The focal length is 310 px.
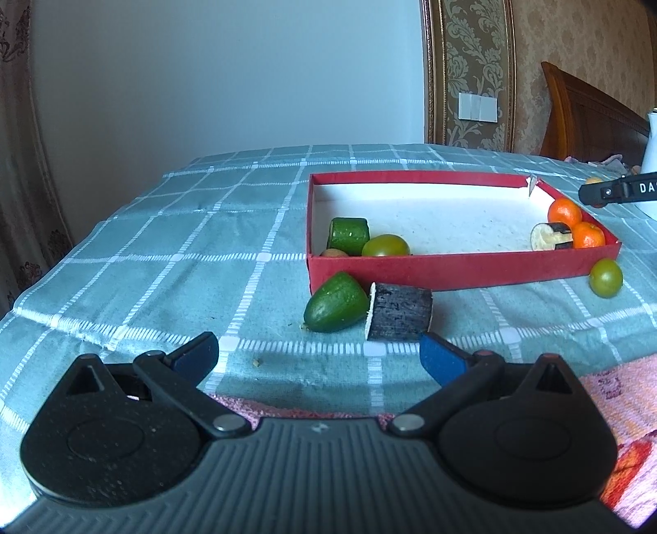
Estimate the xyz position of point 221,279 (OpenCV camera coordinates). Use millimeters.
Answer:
(-80, 16, 241)

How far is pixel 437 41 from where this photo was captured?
684 millimetres

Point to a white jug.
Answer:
(651, 152)

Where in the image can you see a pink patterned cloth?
(616,394)

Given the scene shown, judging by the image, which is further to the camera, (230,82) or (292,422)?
(230,82)

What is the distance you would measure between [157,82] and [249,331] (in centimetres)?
84.6

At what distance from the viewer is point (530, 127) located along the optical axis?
94.2 cm

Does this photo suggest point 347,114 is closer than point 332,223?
No

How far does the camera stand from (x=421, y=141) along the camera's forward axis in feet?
2.81

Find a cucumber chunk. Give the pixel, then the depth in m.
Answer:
(349,236), 0.229 m

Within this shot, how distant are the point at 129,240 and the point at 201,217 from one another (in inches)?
3.79

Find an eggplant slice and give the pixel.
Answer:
(550, 237)

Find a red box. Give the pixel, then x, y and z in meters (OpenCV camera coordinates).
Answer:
[464,269], at (0.101, 0.006, 0.196)

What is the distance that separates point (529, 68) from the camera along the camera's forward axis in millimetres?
812

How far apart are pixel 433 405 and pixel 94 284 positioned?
30.6 cm

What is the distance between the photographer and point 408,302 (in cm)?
16.0

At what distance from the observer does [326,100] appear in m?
0.80

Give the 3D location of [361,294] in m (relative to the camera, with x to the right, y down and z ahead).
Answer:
(0.024, 0.020, 0.177)

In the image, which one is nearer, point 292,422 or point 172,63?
point 292,422

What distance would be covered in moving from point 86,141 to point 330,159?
776mm

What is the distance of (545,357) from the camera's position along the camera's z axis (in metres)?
0.08

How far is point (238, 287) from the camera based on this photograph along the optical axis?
0.762ft

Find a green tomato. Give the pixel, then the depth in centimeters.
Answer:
(386,245), 20.9 centimeters
